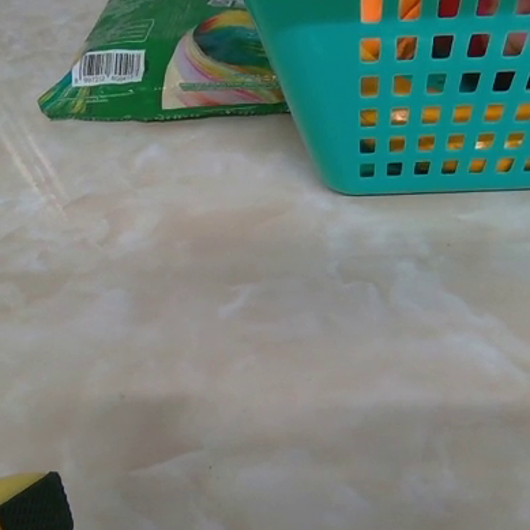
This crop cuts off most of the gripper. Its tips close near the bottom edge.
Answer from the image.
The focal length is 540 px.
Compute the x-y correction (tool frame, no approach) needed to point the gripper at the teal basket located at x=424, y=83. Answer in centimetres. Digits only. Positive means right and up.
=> [+3.0, +6.2]
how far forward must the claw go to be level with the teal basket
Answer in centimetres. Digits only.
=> 11.5
